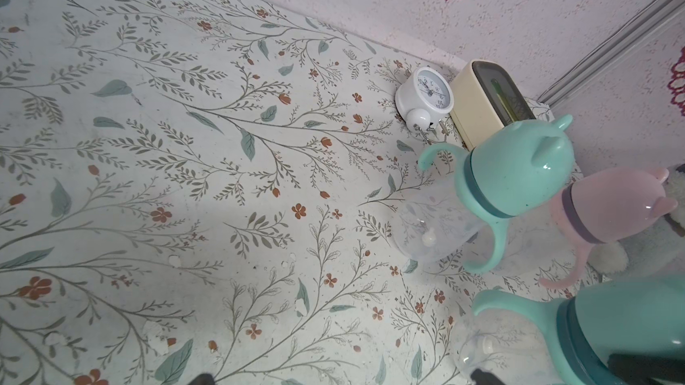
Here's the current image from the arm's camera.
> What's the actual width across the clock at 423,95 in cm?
about 9.2 centimetres
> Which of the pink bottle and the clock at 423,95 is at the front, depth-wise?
the pink bottle
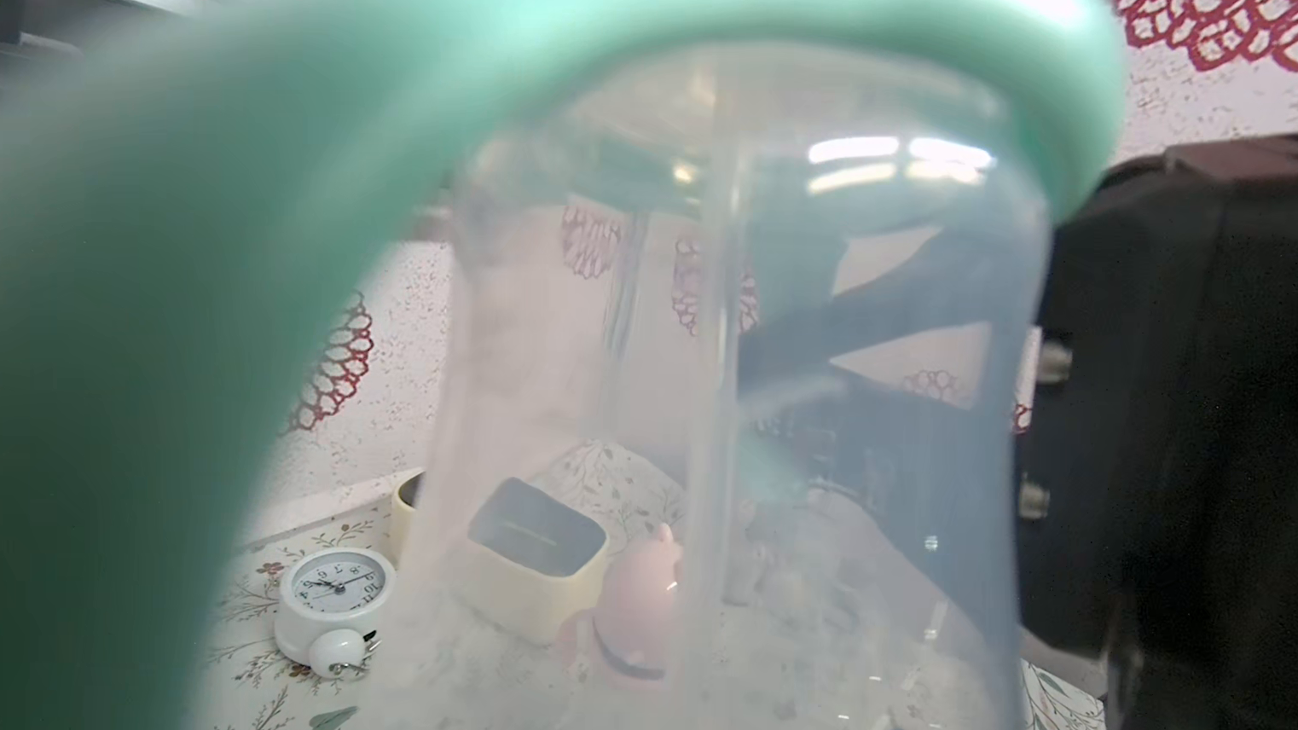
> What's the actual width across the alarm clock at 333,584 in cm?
about 8.0 centimetres
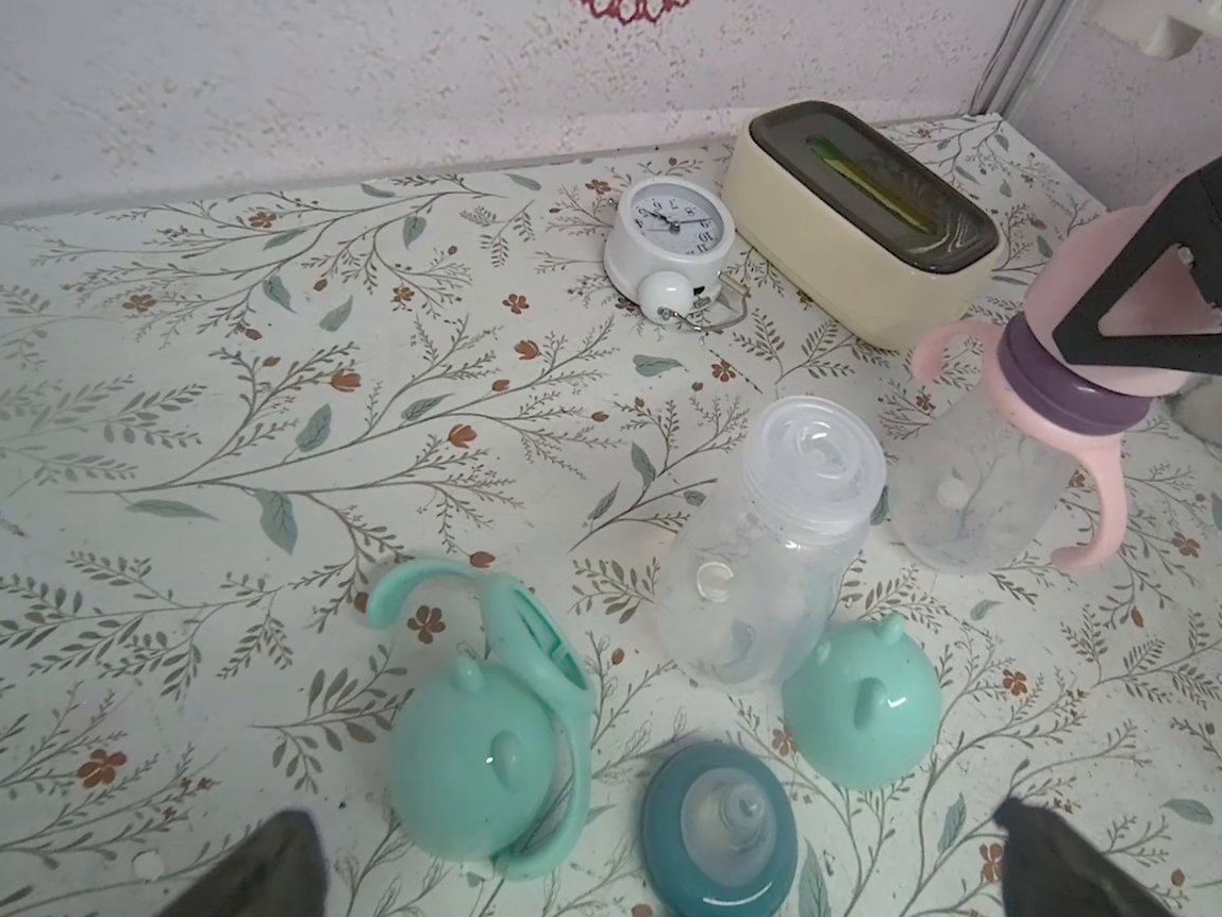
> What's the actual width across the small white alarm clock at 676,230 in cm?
about 7.5 centimetres
